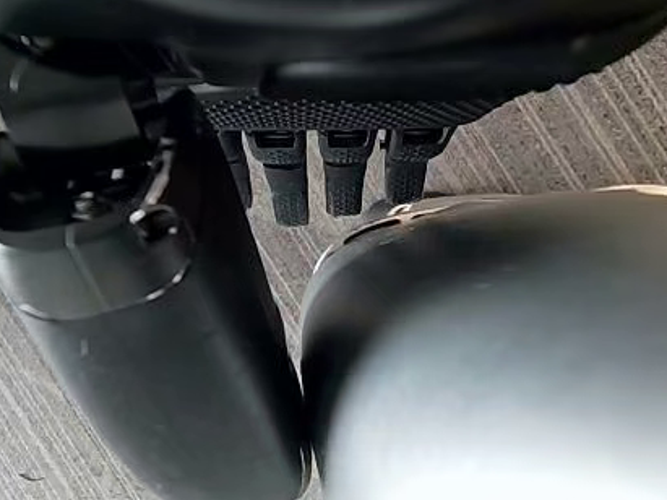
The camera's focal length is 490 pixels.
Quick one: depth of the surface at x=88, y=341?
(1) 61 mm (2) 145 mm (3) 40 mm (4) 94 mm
(1) 61 mm
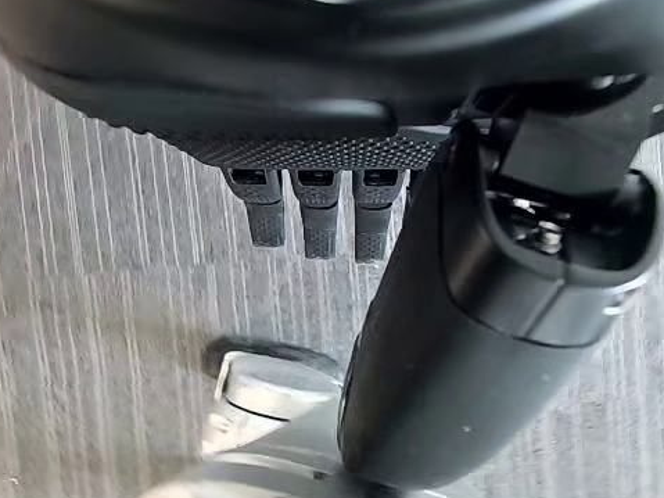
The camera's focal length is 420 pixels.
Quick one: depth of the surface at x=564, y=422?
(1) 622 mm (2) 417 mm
(1) 622 mm
